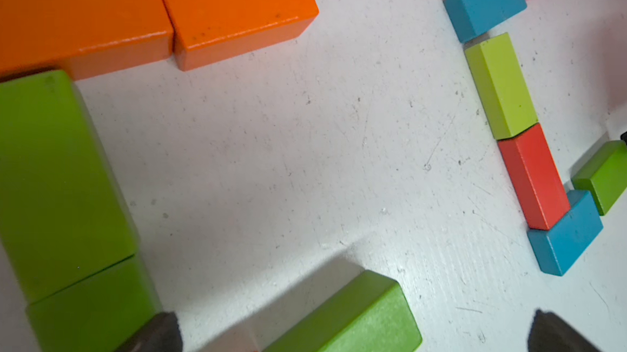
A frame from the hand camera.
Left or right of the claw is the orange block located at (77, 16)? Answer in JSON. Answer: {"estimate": "left"}
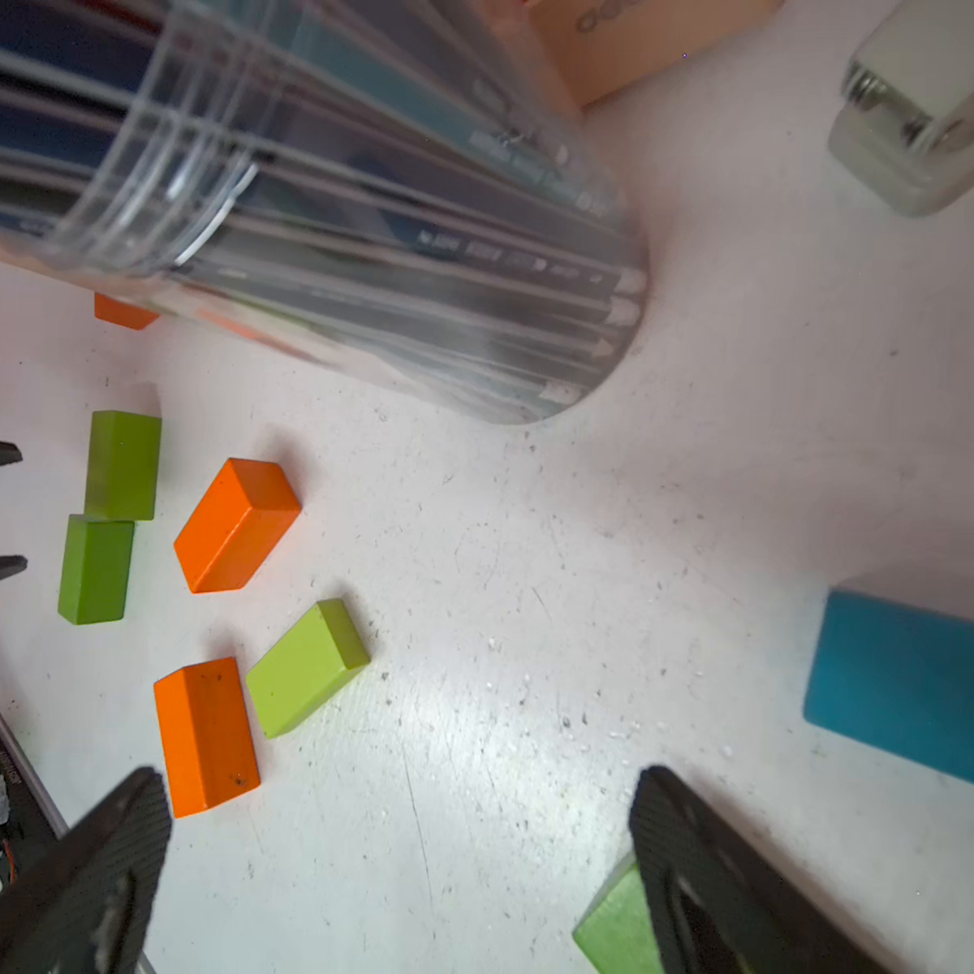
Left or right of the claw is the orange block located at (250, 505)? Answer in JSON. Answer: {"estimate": "left"}
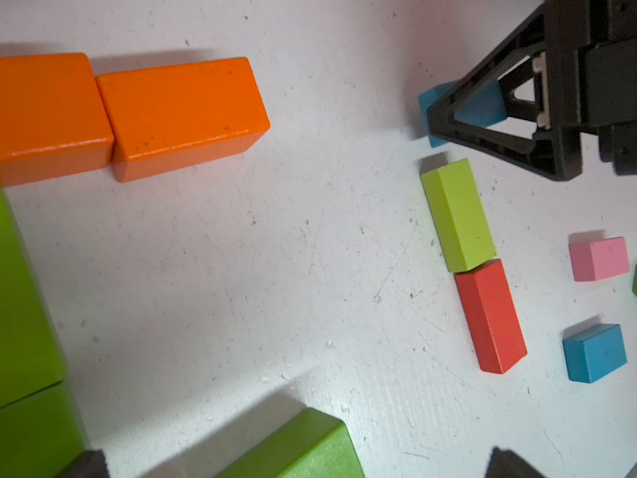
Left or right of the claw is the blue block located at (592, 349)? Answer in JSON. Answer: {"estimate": "right"}
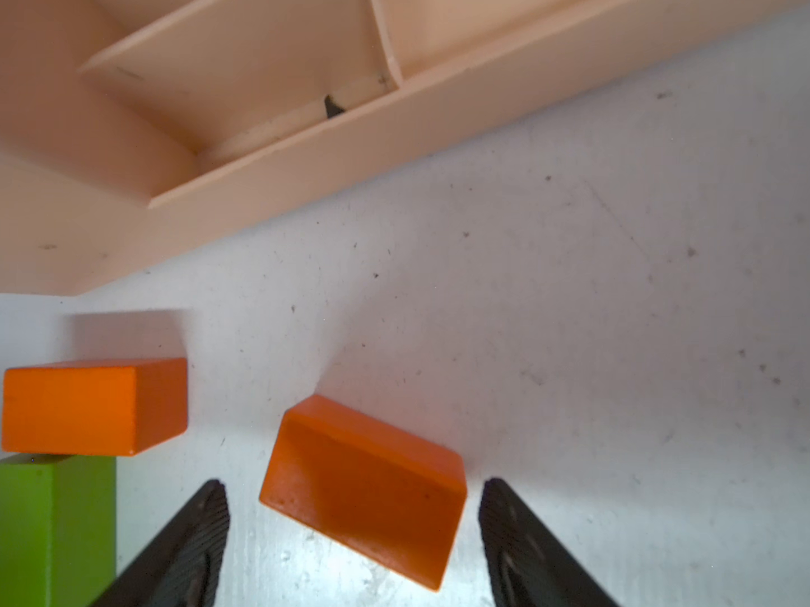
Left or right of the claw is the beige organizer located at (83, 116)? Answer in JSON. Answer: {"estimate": "left"}
